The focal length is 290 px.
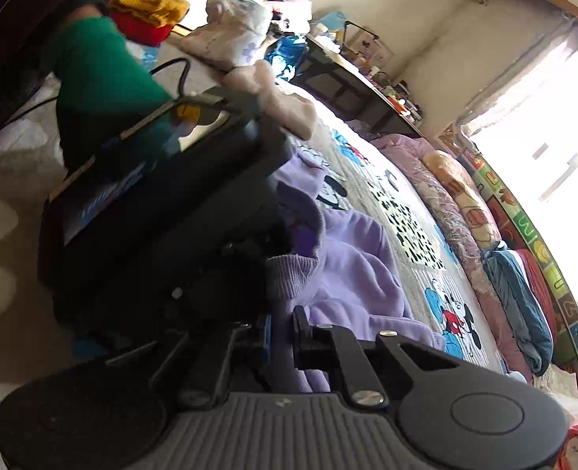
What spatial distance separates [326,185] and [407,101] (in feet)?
5.171

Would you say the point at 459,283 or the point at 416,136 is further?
the point at 416,136

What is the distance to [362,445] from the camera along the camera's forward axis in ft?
0.137

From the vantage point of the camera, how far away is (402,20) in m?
1.683

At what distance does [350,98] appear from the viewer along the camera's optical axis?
2.170 metres

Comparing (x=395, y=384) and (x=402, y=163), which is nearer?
(x=395, y=384)

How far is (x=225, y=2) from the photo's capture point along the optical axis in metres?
0.553

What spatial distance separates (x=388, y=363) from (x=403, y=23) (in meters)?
2.476

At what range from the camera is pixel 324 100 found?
2093 mm

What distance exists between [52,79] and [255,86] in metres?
0.446

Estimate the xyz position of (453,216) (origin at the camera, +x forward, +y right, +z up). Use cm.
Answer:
(116.9, 73.3, 8.6)

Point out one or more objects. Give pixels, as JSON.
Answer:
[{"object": "green sleeve", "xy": [99, 74]}]

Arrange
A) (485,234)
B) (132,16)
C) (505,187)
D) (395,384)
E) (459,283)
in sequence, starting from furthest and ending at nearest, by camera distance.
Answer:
(505,187)
(485,234)
(459,283)
(132,16)
(395,384)

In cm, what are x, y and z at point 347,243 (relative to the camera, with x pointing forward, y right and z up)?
(43.7, 8.8, -1.3)

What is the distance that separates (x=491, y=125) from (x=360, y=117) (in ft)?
3.575

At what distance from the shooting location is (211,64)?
1.994 feet

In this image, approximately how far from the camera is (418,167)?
135.0cm

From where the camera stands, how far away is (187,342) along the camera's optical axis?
0.084 metres
